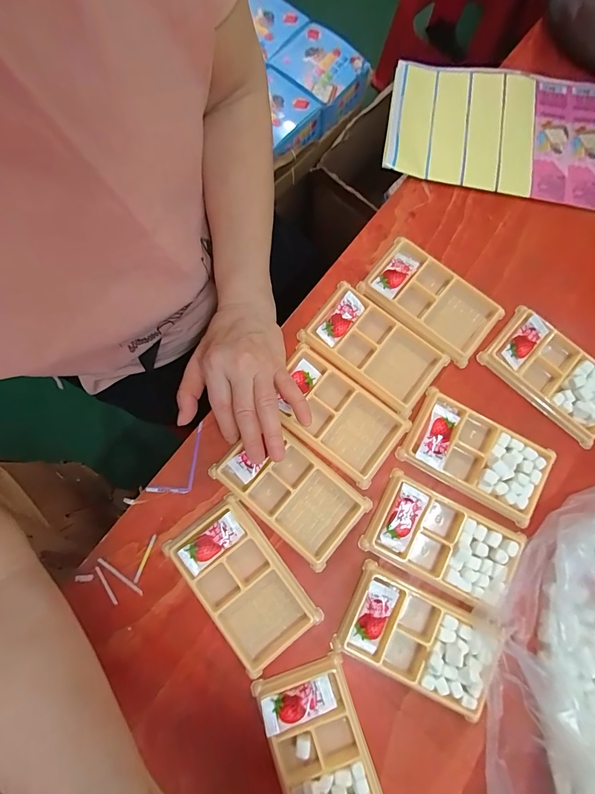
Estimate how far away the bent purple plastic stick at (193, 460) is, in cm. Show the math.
Opposite edges: (202, 423), (145, 491)
True size ≈ 8.6 cm
Apparent size = √((202 − 145)² + (491 − 423)²) = 89 px
Focal length ≈ 370 px
Distance = focal length × true size / apparent size = 370 × 8.6 / 89 = 35.8 cm
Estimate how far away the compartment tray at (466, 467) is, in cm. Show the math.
Opposite edges: (413, 422), (541, 492)
True size ≈ 13.9 cm
Apparent size = √((541 − 413)² + (492 − 422)²) = 146 px
Distance = focal length × true size / apparent size = 370 × 13.9 / 146 = 35.2 cm
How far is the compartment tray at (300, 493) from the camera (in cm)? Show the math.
Opposite edges: (236, 447), (340, 542)
True size ≈ 13.4 cm
Apparent size = √((340 − 236)² + (542 − 447)²) = 141 px
Distance = focal length × true size / apparent size = 370 × 13.4 / 141 = 35.2 cm
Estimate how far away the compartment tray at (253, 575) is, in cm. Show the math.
Opposite edges: (195, 522), (288, 647)
True size ≈ 14.0 cm
Apparent size = √((288 − 195)² + (647 − 522)²) = 156 px
Distance = focal length × true size / apparent size = 370 × 14.0 / 156 = 33.2 cm
